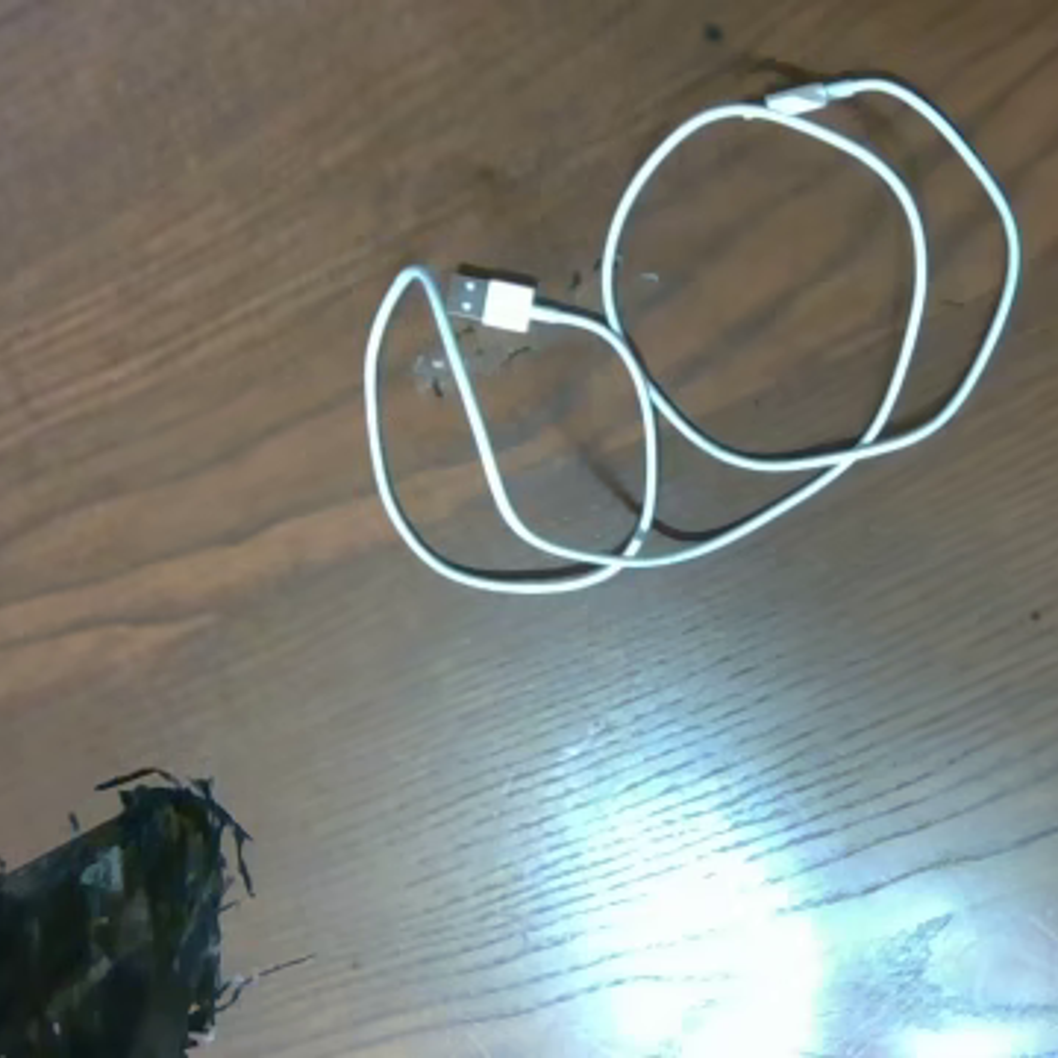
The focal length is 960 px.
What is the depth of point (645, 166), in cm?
28.0
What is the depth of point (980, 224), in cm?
27.5
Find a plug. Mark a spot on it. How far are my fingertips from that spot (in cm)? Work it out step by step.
Where the fingertips would meet: pixel (671, 874), depth ≈ 9.5 cm
Plug: pixel (489, 298), depth ≈ 28.9 cm
Forward = object depth - fingertip depth = 28.9 - 9.5 = 19.4 cm
Right of the fingertips ≈ -5.6 cm
Down from the fingertips ≈ -10.3 cm
Straight-line distance = √(forward² + right² + down²) = √(19.4² + (-5.6)² + (-10.3)²) = 22.7 cm
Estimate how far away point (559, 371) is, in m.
0.29
